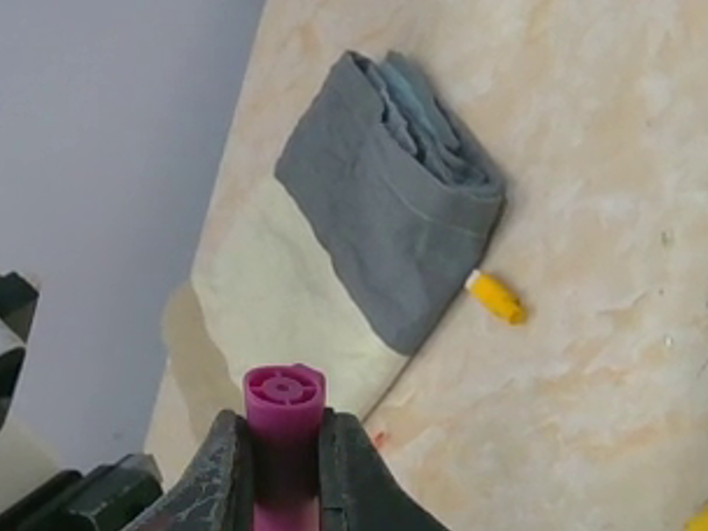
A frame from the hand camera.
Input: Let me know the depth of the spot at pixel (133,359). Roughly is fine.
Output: It's 82 cm away.
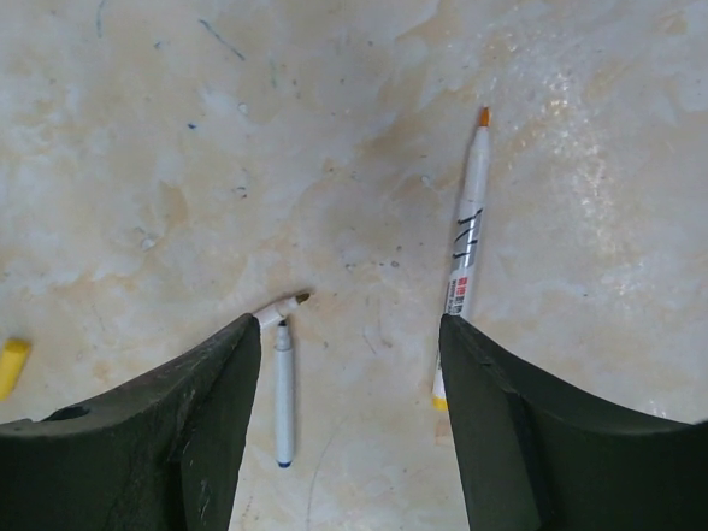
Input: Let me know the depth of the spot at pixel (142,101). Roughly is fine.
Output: It's 21 cm away.
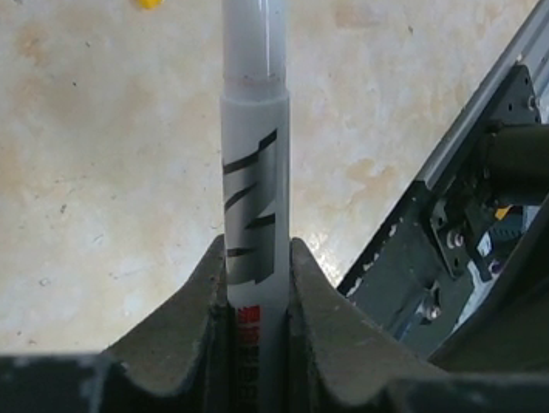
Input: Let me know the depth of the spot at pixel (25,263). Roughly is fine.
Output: It's 22 cm away.
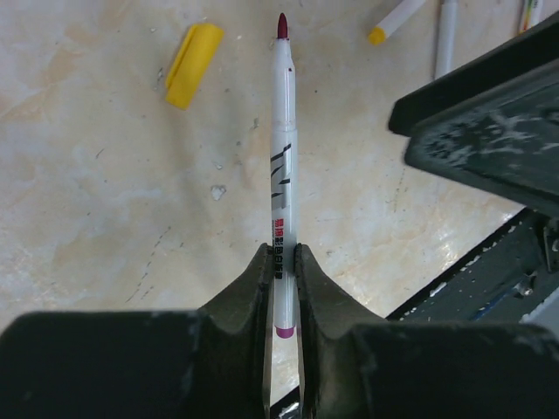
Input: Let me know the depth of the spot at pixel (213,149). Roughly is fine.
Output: It's 18 cm away.
